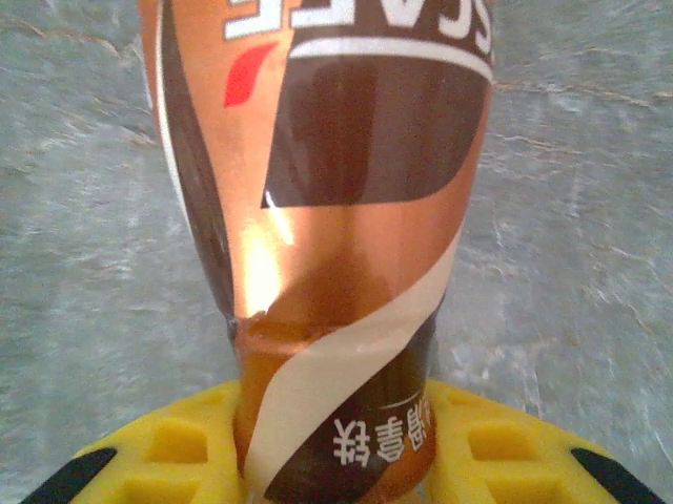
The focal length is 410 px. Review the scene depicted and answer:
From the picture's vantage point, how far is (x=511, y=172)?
12.0cm

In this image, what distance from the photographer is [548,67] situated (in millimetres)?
121

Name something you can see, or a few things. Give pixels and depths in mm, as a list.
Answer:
- brown bottle (337,189): 53 mm

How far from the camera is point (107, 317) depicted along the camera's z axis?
11.9cm

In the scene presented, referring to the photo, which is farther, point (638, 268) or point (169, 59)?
point (638, 268)

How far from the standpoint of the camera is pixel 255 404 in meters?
0.07

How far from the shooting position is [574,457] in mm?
61

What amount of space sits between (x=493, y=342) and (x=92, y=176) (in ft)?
0.42

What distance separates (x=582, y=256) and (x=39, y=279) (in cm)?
15.9

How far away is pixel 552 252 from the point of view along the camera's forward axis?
119 millimetres

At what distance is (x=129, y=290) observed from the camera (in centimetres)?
11.9

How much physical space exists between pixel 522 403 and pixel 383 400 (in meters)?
0.07

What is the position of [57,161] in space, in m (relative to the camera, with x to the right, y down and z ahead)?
(-0.084, -0.026, 0.121)

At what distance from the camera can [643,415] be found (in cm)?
11.8

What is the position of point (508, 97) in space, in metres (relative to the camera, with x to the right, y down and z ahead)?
(0.050, -0.045, 0.121)

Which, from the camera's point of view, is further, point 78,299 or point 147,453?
point 78,299

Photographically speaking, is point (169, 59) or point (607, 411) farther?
point (607, 411)

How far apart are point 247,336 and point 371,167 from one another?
1.20 inches
